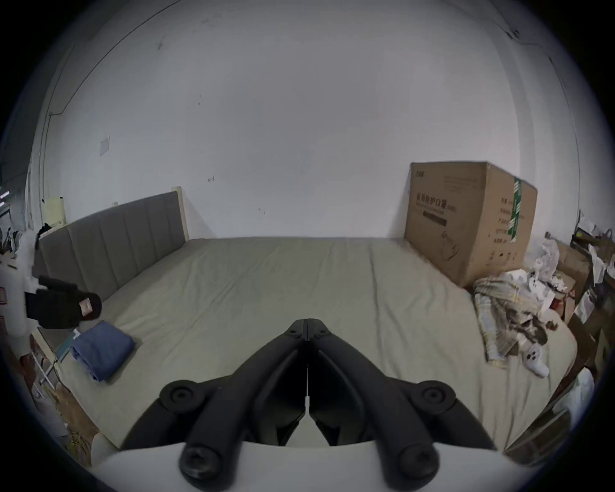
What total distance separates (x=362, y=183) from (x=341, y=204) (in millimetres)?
182

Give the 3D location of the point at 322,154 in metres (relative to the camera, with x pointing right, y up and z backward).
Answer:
(0.084, 0.520, -0.948)

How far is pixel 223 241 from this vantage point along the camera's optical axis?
1.056 meters

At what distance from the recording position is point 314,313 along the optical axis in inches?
19.26

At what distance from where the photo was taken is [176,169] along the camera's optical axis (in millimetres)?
967

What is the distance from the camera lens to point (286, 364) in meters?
0.068

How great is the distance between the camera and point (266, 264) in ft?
2.536

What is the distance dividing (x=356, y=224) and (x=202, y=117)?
1.224 m

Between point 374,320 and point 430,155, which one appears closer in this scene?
point 374,320

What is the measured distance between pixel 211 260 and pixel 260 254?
9.65 inches

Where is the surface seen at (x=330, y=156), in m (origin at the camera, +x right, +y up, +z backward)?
(0.133, 0.510, -0.949)

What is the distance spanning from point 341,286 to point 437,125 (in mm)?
1198

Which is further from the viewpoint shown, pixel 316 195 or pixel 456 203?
pixel 316 195

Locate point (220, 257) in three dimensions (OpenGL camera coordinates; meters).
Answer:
(-0.438, -0.053, -0.847)

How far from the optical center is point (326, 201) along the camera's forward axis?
3.437 ft

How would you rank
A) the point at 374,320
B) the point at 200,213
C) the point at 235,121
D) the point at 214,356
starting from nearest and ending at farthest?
the point at 214,356
the point at 374,320
the point at 235,121
the point at 200,213

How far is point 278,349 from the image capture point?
0.251 ft

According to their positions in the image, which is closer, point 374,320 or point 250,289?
point 374,320

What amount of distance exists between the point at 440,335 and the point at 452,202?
56.6 cm

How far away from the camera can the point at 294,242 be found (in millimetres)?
1015

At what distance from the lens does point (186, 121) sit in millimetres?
844

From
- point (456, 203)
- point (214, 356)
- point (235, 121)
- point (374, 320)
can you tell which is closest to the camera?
point (214, 356)

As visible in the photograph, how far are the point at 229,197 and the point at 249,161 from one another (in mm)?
254
